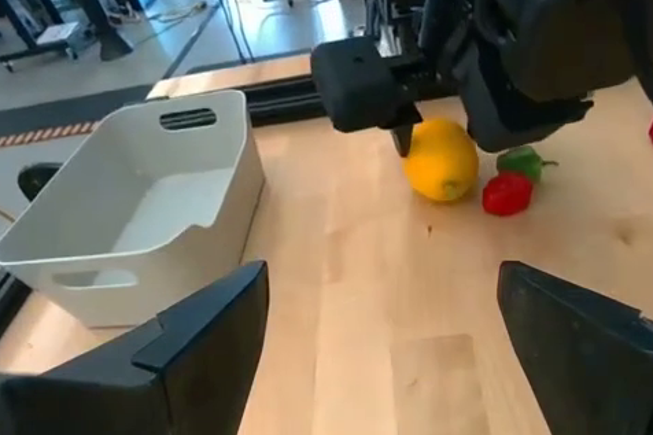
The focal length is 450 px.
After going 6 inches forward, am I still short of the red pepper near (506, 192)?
yes

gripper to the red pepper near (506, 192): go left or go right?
right

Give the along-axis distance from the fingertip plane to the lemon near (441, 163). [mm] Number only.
226

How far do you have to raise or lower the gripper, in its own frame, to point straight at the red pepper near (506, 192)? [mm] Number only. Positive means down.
43

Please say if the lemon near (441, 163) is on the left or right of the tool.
right

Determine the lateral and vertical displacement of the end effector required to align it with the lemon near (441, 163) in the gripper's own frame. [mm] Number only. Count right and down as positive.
[58, 24]

